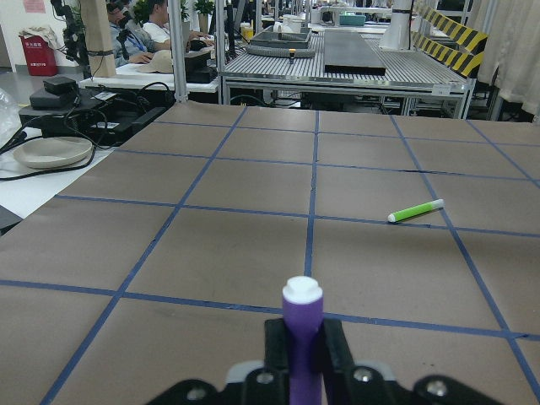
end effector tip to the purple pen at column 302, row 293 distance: 3.2 centimeters
